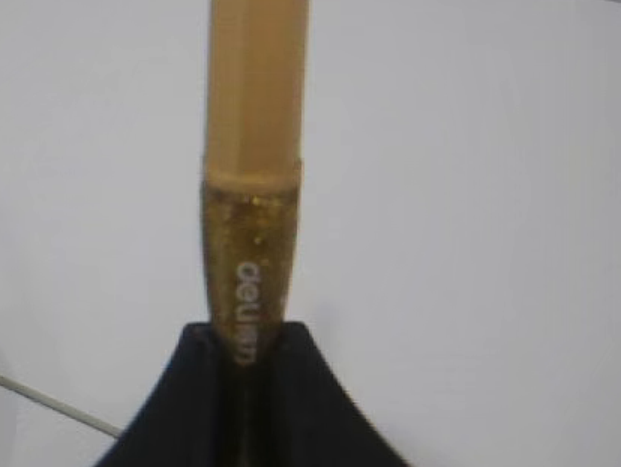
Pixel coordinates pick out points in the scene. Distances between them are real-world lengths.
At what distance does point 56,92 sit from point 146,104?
69mm

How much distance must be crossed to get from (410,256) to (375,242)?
2.0 centimetres

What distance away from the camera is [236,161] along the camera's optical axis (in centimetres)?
10.1

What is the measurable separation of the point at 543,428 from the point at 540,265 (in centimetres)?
10.4

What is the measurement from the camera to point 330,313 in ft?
1.22

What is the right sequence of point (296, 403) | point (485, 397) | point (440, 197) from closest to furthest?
point (296, 403)
point (485, 397)
point (440, 197)

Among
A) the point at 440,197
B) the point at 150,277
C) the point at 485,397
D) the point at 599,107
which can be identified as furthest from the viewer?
the point at 599,107

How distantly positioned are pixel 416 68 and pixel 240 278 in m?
0.48

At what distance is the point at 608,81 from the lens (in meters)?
0.55

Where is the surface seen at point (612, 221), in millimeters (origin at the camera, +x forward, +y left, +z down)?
(434, -169, -7)

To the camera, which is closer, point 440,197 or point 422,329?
point 422,329

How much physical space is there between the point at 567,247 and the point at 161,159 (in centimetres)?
24.3

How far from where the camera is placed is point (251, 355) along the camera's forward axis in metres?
0.11

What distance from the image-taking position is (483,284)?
0.39 m

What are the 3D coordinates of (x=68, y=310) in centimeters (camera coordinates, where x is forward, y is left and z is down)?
(36.3, 12.1, 3.8)

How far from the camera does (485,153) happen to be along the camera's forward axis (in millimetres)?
479

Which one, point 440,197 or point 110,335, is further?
point 440,197

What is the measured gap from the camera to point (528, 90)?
539 mm

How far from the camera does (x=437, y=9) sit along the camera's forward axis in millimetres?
638

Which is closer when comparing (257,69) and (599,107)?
(257,69)

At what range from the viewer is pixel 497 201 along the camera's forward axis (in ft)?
1.45

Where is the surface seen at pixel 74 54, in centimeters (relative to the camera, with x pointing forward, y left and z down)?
(55.7, 18.5, -14.0)

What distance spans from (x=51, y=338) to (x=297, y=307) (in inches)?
4.75
